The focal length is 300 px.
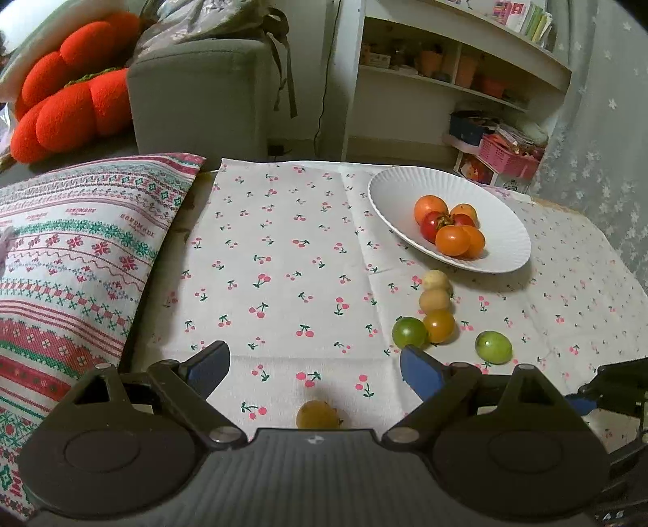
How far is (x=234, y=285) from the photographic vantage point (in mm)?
266

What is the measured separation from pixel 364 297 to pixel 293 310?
6.5 centimetres

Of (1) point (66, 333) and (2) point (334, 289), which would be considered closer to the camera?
(1) point (66, 333)

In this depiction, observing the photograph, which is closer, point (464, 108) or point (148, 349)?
point (148, 349)

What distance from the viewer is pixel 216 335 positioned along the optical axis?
8.98 inches

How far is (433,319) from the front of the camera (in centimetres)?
23.1

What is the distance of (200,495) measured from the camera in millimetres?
40

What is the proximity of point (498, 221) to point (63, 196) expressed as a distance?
1.732 feet

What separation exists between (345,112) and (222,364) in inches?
35.22

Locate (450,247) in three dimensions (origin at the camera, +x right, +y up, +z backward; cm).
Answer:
(12.7, 2.8, -26.4)

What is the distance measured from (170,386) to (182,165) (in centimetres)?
34.9

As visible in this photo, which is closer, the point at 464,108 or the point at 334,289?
the point at 334,289

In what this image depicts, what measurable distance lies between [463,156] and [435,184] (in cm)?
114.1

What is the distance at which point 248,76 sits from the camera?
0.326 meters

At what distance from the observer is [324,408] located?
177 millimetres

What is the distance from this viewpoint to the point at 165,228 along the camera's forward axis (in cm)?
27.4

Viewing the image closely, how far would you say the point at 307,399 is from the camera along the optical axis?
0.199 m

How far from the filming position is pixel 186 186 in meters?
0.327

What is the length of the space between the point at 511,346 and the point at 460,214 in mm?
162

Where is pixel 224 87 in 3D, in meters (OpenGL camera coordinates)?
(-0.119, 0.249, -0.325)

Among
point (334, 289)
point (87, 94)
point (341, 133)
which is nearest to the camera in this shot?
point (334, 289)

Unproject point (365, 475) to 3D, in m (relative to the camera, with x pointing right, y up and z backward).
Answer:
(0.010, -0.037, -0.048)

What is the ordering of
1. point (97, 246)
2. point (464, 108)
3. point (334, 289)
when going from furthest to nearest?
point (464, 108) > point (334, 289) > point (97, 246)
